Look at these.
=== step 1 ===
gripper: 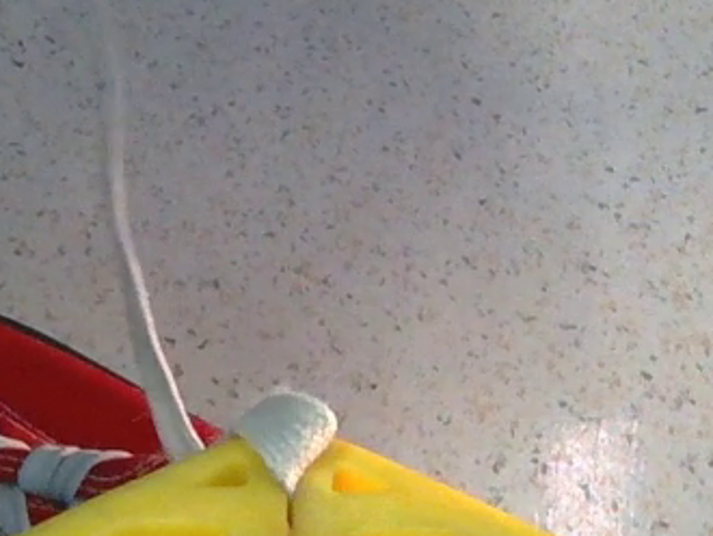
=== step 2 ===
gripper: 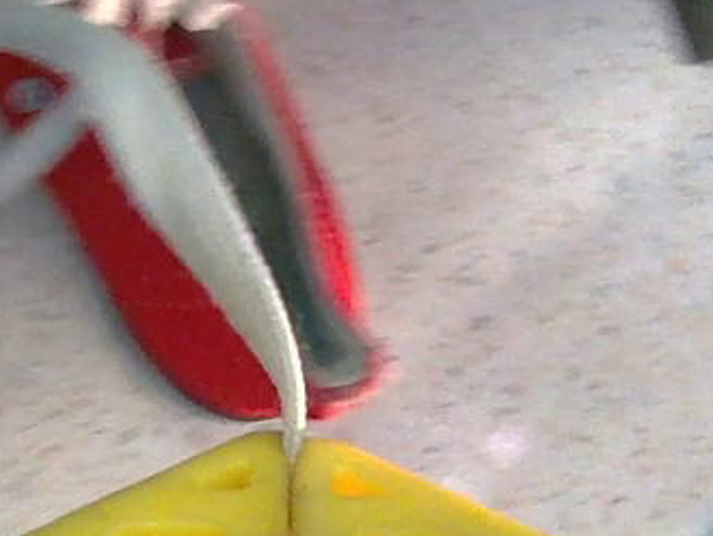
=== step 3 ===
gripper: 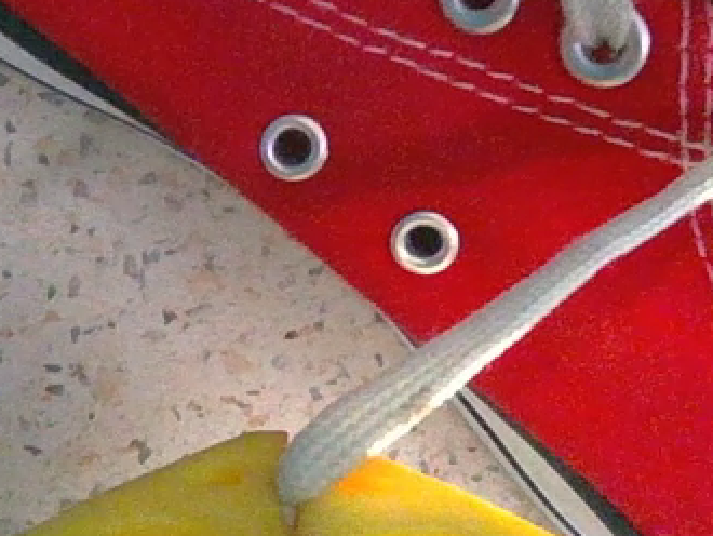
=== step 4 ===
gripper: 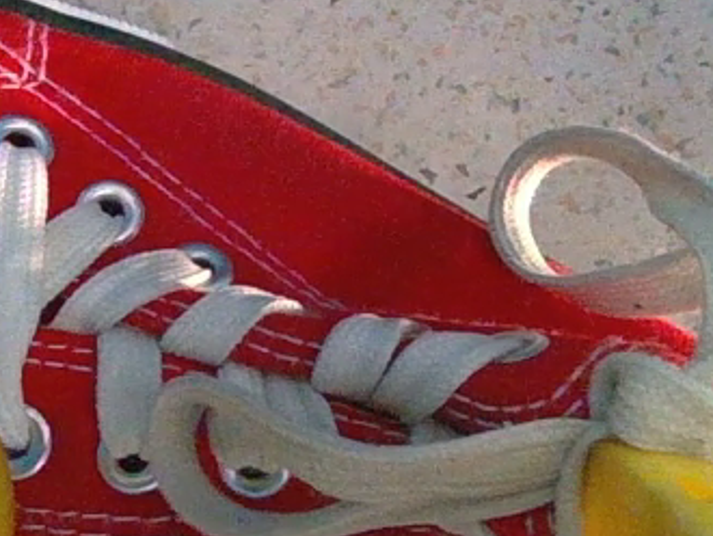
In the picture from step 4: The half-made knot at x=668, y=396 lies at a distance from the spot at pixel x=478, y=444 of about 0.8 inches.
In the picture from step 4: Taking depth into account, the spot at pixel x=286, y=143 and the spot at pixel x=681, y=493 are 2.9 inches apart.
